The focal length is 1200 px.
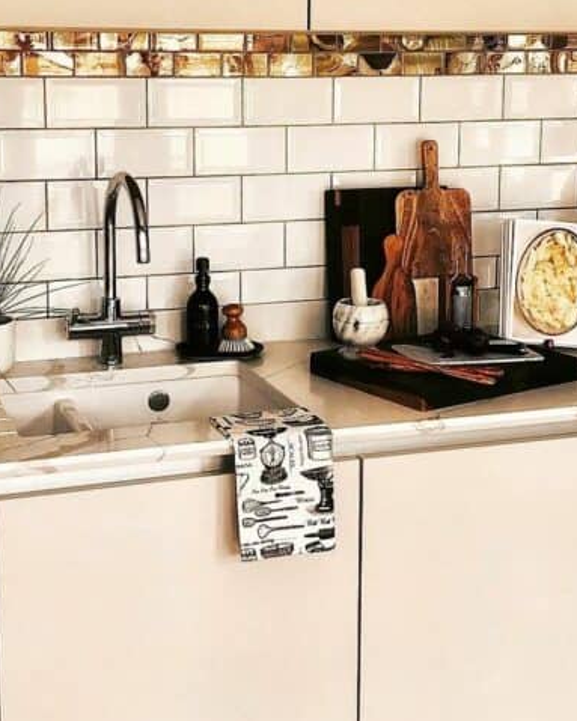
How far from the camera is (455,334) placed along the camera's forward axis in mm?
2489

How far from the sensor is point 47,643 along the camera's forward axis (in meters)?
1.98

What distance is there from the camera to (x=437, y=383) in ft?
7.46

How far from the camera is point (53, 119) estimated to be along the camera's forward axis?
2.41 metres

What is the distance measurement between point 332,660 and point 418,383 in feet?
1.69

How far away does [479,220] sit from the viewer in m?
2.78

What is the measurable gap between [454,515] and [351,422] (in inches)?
10.2

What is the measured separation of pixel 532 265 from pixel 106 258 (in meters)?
0.90

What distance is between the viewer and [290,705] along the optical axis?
2.15m

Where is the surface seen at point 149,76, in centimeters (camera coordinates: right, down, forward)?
(-29, -59, 246)

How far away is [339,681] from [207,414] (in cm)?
62

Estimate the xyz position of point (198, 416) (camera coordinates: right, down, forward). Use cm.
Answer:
(-19, 11, 251)

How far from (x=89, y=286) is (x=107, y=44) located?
50 centimetres

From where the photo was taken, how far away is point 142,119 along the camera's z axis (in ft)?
8.11

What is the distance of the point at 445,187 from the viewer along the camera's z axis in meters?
2.73

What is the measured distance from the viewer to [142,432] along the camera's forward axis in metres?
2.06

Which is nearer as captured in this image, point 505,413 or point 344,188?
point 505,413

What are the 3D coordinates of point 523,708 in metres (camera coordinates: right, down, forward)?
(0.44, 0.64, 2.32)

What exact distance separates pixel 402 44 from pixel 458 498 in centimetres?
105

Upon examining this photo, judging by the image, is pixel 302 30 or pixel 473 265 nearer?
pixel 302 30

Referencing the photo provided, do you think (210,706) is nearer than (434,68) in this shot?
Yes
